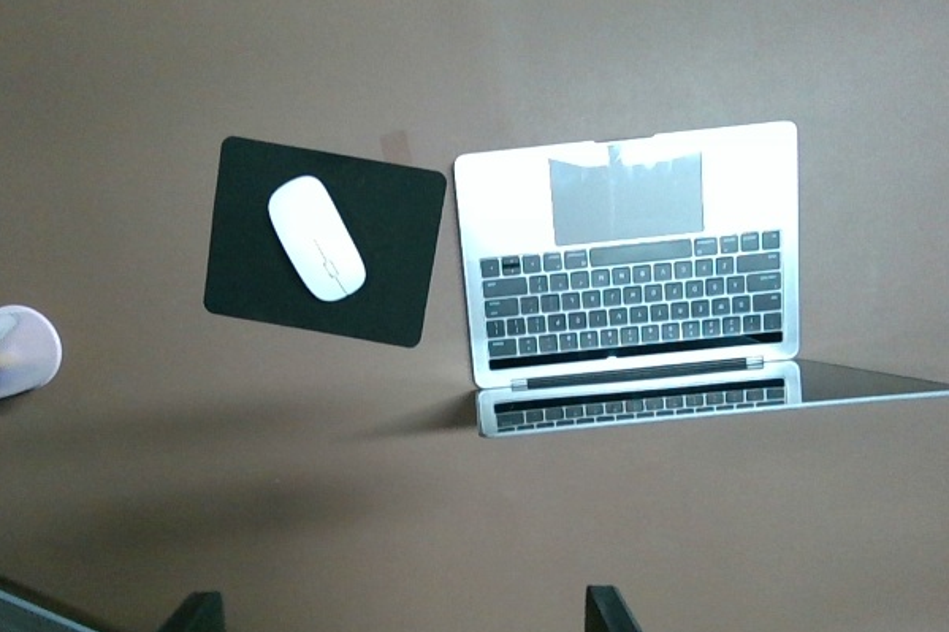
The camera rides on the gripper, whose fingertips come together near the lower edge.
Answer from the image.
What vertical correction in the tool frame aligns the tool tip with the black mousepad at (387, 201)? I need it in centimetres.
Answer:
Up: 18.0 centimetres
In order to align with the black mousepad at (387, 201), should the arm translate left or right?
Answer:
Left
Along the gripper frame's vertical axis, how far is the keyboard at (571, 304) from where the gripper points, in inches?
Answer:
Up: 3.4 inches
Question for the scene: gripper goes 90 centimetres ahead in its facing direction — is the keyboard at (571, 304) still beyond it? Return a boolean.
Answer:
False
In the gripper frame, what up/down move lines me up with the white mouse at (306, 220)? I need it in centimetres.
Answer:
Up: 16.0 centimetres
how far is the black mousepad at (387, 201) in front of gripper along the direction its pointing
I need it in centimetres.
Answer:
40.7 centimetres
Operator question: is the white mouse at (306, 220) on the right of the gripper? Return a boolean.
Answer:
False
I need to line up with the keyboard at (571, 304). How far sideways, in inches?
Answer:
Right: 4.8 inches
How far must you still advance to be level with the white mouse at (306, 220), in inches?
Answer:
15.2 inches
